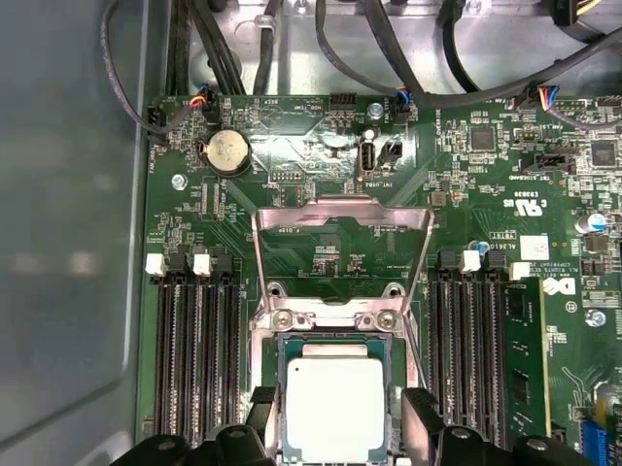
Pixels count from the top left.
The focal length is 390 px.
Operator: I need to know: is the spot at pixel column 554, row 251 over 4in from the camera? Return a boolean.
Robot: true
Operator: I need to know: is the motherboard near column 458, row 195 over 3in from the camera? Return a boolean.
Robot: true
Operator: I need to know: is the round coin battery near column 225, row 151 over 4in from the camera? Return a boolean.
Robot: true
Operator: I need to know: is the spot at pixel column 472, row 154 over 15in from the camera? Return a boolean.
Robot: false
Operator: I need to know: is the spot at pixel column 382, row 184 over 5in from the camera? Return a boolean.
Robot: true
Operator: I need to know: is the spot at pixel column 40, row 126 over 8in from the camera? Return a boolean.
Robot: false
